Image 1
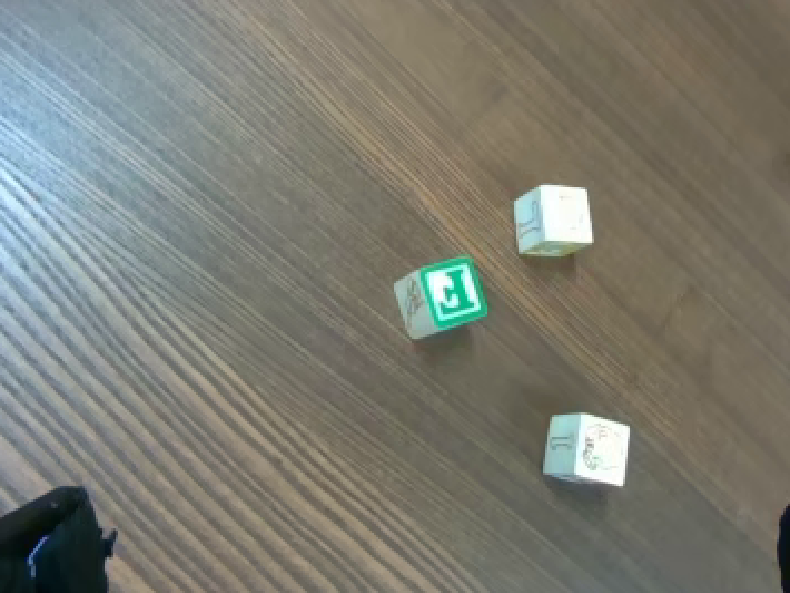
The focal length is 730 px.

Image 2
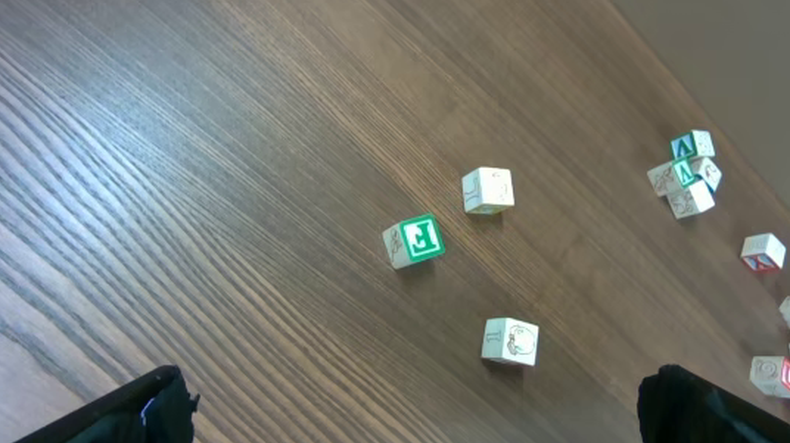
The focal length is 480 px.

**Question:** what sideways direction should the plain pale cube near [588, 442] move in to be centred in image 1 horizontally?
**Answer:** left

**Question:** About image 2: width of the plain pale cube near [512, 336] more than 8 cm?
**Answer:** no

